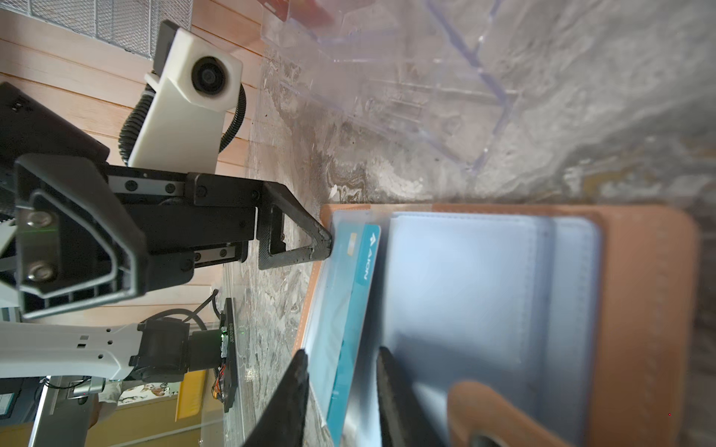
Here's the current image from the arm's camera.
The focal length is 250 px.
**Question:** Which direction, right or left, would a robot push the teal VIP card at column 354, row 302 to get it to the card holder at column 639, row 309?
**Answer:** right

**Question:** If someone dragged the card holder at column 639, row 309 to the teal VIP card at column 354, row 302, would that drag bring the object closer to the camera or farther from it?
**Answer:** farther

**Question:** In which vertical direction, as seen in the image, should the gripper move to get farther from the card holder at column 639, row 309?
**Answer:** down

